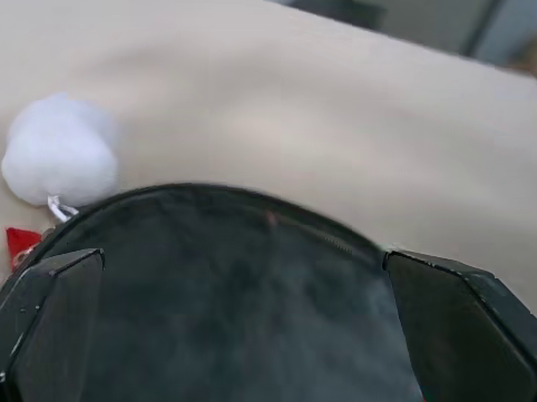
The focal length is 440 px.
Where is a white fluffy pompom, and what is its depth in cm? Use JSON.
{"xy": [59, 155], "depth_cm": 20.5}
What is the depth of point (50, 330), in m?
0.069
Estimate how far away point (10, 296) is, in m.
0.069
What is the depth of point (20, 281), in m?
0.073
